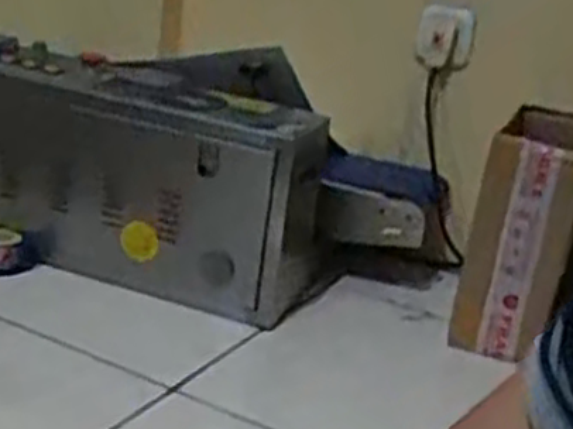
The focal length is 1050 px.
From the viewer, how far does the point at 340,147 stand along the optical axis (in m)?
1.537

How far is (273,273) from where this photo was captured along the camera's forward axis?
4.374ft

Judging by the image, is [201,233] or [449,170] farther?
[449,170]

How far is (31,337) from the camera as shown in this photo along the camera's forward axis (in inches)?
49.75

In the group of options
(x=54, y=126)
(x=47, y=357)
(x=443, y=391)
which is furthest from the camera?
(x=443, y=391)

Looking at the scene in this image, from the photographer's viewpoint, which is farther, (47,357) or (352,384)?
(352,384)

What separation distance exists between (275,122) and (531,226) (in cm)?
33.6

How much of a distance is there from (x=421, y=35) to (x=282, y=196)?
36.4 cm

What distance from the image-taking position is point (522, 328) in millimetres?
1315

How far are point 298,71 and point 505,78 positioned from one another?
380mm

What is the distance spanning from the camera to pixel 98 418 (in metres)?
1.145

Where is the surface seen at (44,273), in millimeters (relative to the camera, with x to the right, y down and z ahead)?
(-322, 78, 1377)

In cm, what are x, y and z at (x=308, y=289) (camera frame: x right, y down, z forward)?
(2.9, 10.0, 138.4)

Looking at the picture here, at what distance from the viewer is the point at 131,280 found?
1358mm

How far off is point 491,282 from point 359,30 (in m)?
0.388

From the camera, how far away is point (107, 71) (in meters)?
1.364

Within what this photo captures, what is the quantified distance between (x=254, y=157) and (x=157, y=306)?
0.792 feet

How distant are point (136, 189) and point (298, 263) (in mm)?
229

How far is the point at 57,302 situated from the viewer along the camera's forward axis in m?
1.338

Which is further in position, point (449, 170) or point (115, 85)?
point (449, 170)

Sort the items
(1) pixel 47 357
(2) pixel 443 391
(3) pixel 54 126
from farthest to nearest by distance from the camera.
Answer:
1. (2) pixel 443 391
2. (3) pixel 54 126
3. (1) pixel 47 357

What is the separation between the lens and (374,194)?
1.454 meters

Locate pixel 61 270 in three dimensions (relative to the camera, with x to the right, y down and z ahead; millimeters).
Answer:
(-299, 74, 1378)
